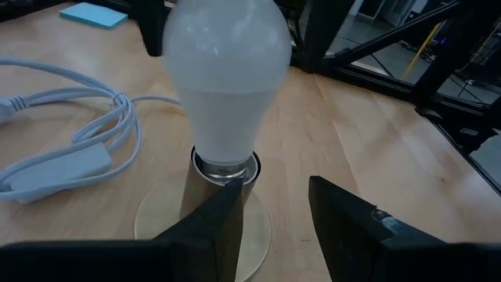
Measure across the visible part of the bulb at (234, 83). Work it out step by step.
Real span ≈ 4.8 cm
Endpoints: (173, 83), (280, 83)
Apparent span = 280 - 173 = 107 px
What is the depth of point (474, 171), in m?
0.397
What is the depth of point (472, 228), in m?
0.287
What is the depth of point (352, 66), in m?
0.554
